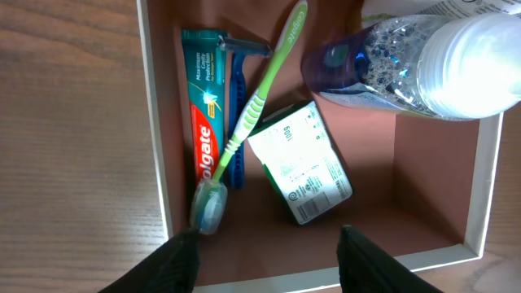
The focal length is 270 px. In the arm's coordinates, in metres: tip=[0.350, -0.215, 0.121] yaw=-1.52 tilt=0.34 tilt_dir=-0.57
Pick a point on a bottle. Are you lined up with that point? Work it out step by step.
Bottle: pixel (429, 65)
Where the gripper would land: (231, 162)
Error right in the image ≈ 0.074 m
Error up in the image ≈ 0.064 m
Image right, in the arm's axes = (cos(yaw), sin(yaw)) = (cos(-1.52), sin(-1.52)) = (0.051, -0.999)
Image up, in the arm's axes = (-sin(yaw), cos(yaw)) = (0.999, 0.051)
Move = error right × image right + error up × image up = 0.074 × (0.051, -0.999) + 0.064 × (0.999, 0.051) = (0.068, -0.071) m
Target = tip + move = (0.350, -0.215) + (0.068, -0.071) = (0.418, -0.286) m
Distance to move = √(0.068² + (-0.071)²) = 0.098 m
Lined up (within 0.02 m)? 0.098 ≥ 0.02, so no
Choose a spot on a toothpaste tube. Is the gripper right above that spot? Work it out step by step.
Toothpaste tube: pixel (205, 57)
Where the gripper would land: (231, 162)
Error right in the image ≈ -0.017 m
Error up in the image ≈ 0.080 m
Image right, in the arm's axes = (cos(yaw), sin(yaw)) = (cos(-1.52), sin(-1.52)) = (0.051, -0.999)
Image up, in the arm's axes = (-sin(yaw), cos(yaw)) = (0.999, 0.051)
Move = error right × image right + error up × image up = -0.017 × (0.051, -0.999) + 0.080 × (0.999, 0.051) = (0.079, 0.021) m
Target = tip + move = (0.350, -0.215) + (0.079, 0.021) = (0.429, -0.194) m
Distance to move = √(0.079² + 0.021²) = 0.082 m
Lined up (within 0.02 m)? 0.082 ≥ 0.02, so no
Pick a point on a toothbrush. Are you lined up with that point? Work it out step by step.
Toothbrush: pixel (248, 118)
Where the gripper would land: (231, 162)
Error right in the image ≈ 0.011 m
Error up in the image ≈ 0.036 m
Image right, in the arm's axes = (cos(yaw), sin(yaw)) = (cos(-1.52), sin(-1.52)) = (0.051, -0.999)
Image up, in the arm's axes = (-sin(yaw), cos(yaw)) = (0.999, 0.051)
Move = error right × image right + error up × image up = 0.011 × (0.051, -0.999) + 0.036 × (0.999, 0.051) = (0.037, -0.009) m
Target = tip + move = (0.350, -0.215) + (0.037, -0.009) = (0.387, -0.224) m
Distance to move = √(0.037² + (-0.009)²) = 0.038 m
Lined up (within 0.02 m)? 0.038 ≥ 0.02, so no
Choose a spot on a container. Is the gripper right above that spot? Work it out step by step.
Container: pixel (420, 161)
Where the gripper would land: (231, 162)
Error right in the image ≈ 0.148 m
Error up in the image ≈ 0.002 m
Image right, in the arm's axes = (cos(yaw), sin(yaw)) = (cos(-1.52), sin(-1.52)) = (0.051, -0.999)
Image up, in the arm's axes = (-sin(yaw), cos(yaw)) = (0.999, 0.051)
Move = error right × image right + error up × image up = 0.148 × (0.051, -0.999) + 0.002 × (0.999, 0.051) = (0.010, -0.148) m
Target = tip + move = (0.350, -0.215) + (0.010, -0.148) = (0.360, -0.363) m
Distance to move = √(0.010² + (-0.148)²) = 0.148 m
Lined up (within 0.02 m)? 0.148 ≥ 0.02, so no
